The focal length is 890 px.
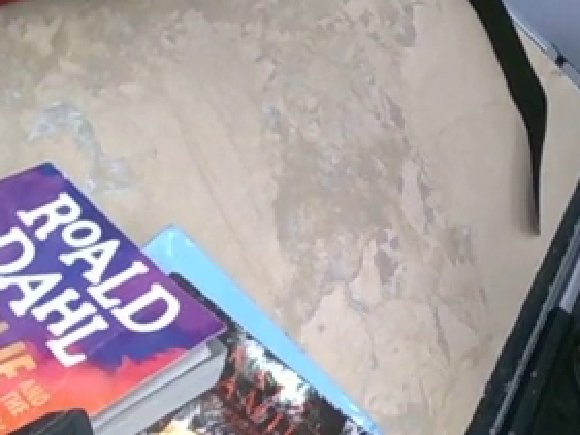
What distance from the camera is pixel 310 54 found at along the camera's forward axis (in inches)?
22.88

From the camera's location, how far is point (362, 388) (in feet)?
1.61

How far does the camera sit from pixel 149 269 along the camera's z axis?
38.2cm

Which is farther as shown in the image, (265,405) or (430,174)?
(430,174)

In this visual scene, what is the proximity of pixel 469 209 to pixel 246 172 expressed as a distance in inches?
6.49

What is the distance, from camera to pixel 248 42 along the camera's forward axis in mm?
559

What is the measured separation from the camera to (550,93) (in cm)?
69.3

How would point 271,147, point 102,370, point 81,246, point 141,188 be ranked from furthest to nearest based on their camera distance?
1. point 271,147
2. point 141,188
3. point 81,246
4. point 102,370

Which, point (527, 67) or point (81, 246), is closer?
point (81, 246)

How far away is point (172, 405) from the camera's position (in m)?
0.37

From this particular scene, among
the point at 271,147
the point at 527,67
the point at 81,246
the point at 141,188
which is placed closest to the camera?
the point at 81,246

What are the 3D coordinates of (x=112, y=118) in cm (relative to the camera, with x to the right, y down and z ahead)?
(-9.2, -5.1, 49.1)

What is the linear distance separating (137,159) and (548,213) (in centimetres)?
30.4

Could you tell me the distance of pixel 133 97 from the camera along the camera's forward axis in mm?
501

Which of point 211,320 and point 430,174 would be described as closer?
point 211,320

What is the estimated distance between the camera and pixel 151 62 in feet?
1.70

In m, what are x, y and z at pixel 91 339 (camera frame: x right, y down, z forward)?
(-0.076, 0.048, 0.355)

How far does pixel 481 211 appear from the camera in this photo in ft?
1.96

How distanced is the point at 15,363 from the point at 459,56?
420 millimetres

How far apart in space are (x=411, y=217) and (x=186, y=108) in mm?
156

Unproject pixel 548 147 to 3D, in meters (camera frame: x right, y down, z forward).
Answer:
(0.196, -0.053, 0.663)

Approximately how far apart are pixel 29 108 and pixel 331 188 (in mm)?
175

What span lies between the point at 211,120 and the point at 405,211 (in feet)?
0.44
